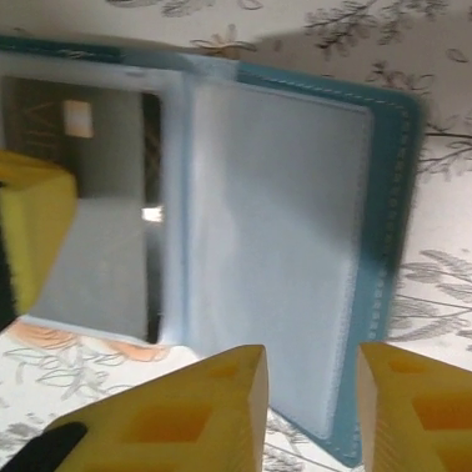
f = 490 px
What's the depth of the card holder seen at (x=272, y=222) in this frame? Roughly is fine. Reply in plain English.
Looks like 14 cm.
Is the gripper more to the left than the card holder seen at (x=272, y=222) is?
no
